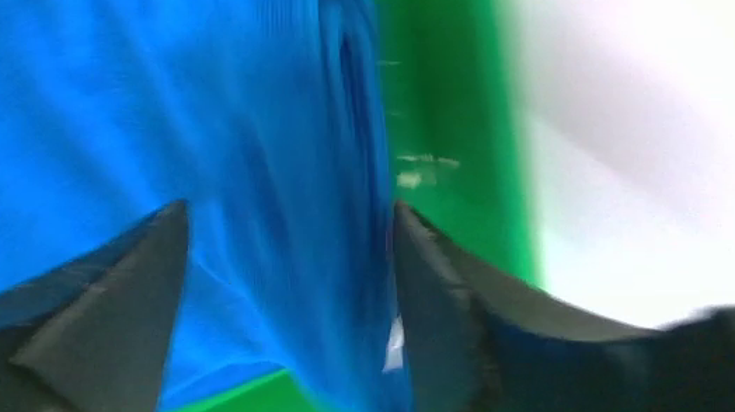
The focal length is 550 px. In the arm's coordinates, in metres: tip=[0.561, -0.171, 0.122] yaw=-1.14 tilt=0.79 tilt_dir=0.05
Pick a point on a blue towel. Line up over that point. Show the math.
Blue towel: at (30, 118)
Spot straight below the gripper: (230, 167)
Gap right in the image ≈ -0.070 m
Gap up in the image ≈ 0.021 m
Image right, in the arm's axes = (cos(yaw), sin(yaw)) = (cos(-1.14), sin(-1.14)) = (0.418, -0.909)
Image up, in the arm's axes = (-sin(yaw), cos(yaw)) = (0.909, 0.418)
Move = gap right · image right + gap up · image up = -0.070 · (0.418, -0.909) + 0.021 · (0.909, 0.418) = (-0.010, 0.072) m
New position = tip + move = (0.561, -0.171) + (-0.010, 0.072) = (0.551, -0.099) m
Length of the move = √((-0.010)² + 0.072²) = 0.073 m
Lined up already (within 0.02 m)? 0.073 ≥ 0.02, so no
